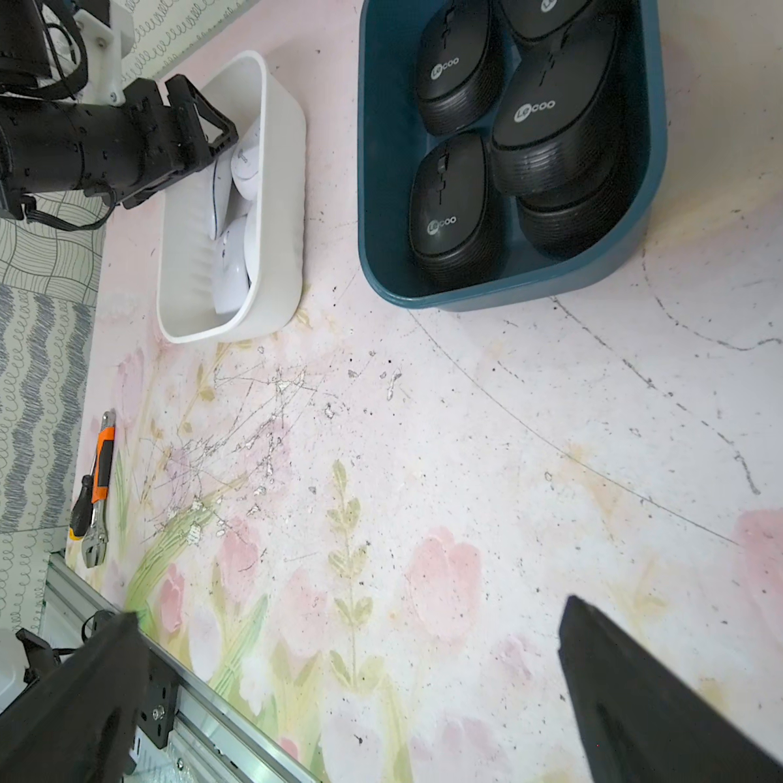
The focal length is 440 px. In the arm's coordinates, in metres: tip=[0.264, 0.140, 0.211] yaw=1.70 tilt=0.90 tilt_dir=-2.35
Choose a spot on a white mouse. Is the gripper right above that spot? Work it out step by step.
White mouse: pixel (231, 286)
Going straight down, the gripper lands at: (566, 542)
Gap right in the picture ≈ -0.287 m
Gap up in the picture ≈ 0.210 m
Picture right, in the arm's axes = (cos(yaw), sin(yaw)) = (cos(1.70), sin(1.70)) = (-0.129, 0.992)
Picture up, in the arm's axes = (-sin(yaw), cos(yaw)) = (-0.992, -0.129)
Move = gap right × picture right + gap up × picture up = -0.287 × (-0.129, 0.992) + 0.210 × (-0.992, -0.129) = (-0.171, -0.312) m
New position = tip + move = (0.264, 0.140) + (-0.171, -0.312) = (0.093, -0.172) m
Distance to move = √((-0.171)² + (-0.312)²) = 0.356 m
Lined up (within 0.02 m)? 0.356 ≥ 0.02, so no
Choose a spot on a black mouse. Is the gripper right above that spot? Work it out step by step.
Black mouse: pixel (462, 47)
Going straight down, the gripper lands at: (566, 542)
Gap right in the picture ≈ -0.028 m
Gap up in the picture ≈ 0.294 m
Picture right, in the arm's axes = (cos(yaw), sin(yaw)) = (cos(1.70), sin(1.70)) = (-0.129, 0.992)
Picture up, in the arm's axes = (-sin(yaw), cos(yaw)) = (-0.992, -0.129)
Move = gap right × picture right + gap up × picture up = -0.028 × (-0.129, 0.992) + 0.294 × (-0.992, -0.129) = (-0.288, -0.066) m
New position = tip + move = (0.264, 0.140) + (-0.288, -0.066) = (-0.024, 0.074) m
Distance to move = √((-0.288)² + (-0.066)²) = 0.295 m
Lined up (within 0.02 m)? 0.295 ≥ 0.02, so no
